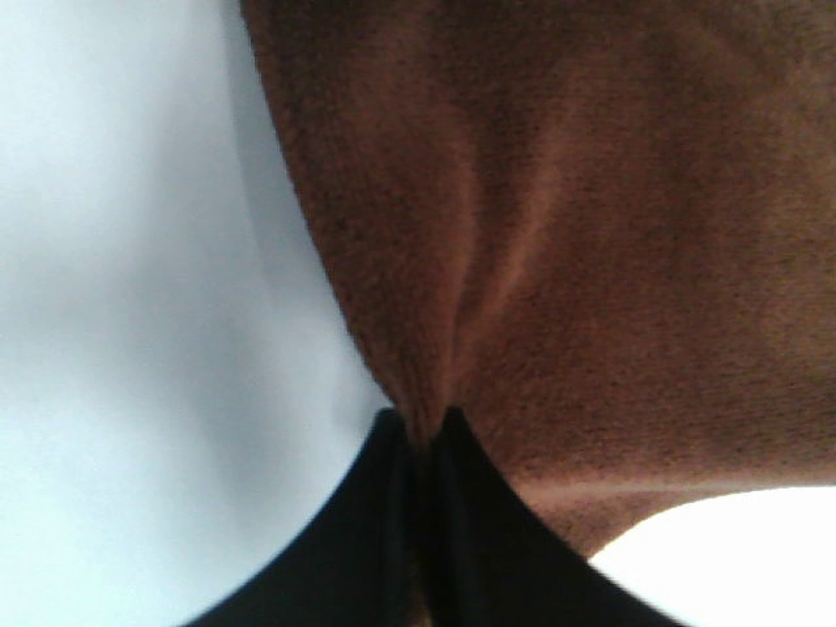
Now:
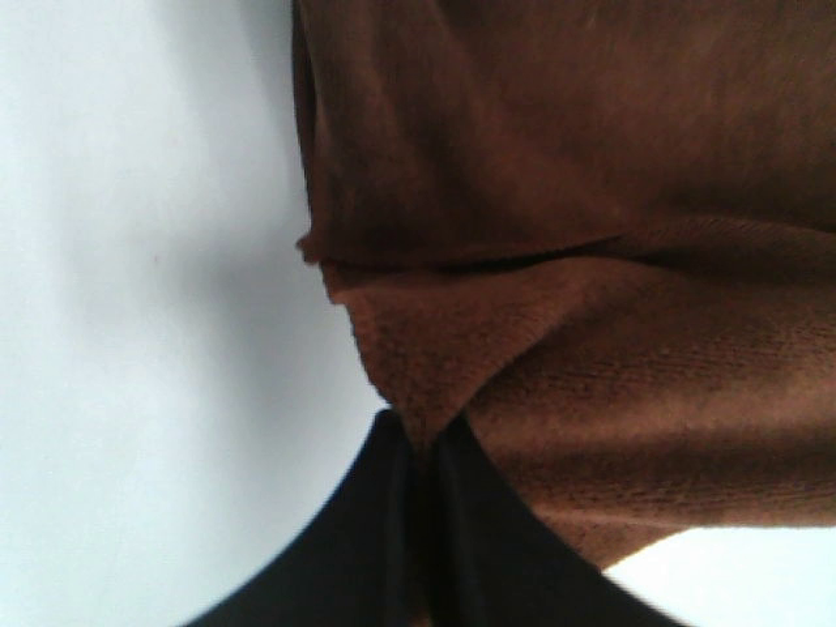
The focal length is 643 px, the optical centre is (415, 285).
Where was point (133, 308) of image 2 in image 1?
out of view
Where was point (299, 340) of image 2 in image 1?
[222, 400]
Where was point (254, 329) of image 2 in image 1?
[156, 395]
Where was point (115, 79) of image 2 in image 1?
out of view
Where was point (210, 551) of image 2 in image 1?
out of view
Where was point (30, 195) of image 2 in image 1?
out of view
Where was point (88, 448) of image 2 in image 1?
out of view
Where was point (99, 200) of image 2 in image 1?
out of view
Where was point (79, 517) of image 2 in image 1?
out of view
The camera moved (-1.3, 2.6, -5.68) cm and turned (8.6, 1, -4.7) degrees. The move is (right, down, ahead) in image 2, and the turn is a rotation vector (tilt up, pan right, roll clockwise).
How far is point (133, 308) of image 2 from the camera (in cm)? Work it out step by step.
In image 1: out of view, so can't triangulate
Depth by eye ≈ 18.2 cm
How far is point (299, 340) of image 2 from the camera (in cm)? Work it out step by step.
In image 1: (222, 400)
Lens distortion: small
Without the rotation = (222, 400) rotated by (-8.6, -1, 4.7) degrees = (189, 486)
Parallax in y = 486 − 340 = 146 px
Pixels from centre = 486 − 285 = 201 px
Depth = (focal length × move down − pixels from centre × move ahead) / parallax = (643 × 2.6 − 201 × (-5.68)) / 146 = (1671.8 − (-1141.68)) / 146 = 2813.48 / 146 = 19.3 cm
